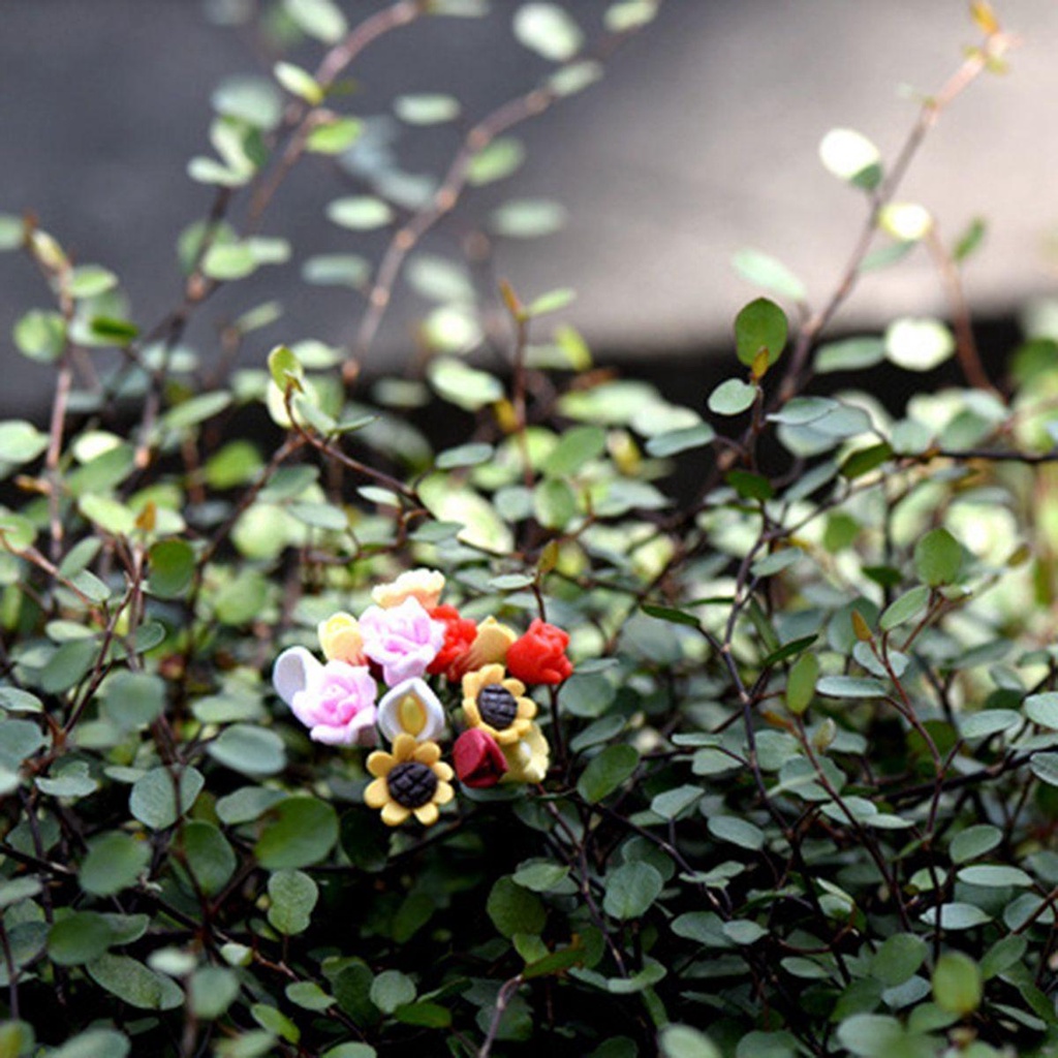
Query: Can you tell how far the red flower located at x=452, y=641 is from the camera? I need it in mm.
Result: About 328 mm.
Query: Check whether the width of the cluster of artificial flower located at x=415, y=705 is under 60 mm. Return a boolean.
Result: true
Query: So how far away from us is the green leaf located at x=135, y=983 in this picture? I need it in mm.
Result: The green leaf located at x=135, y=983 sits about 312 mm away.
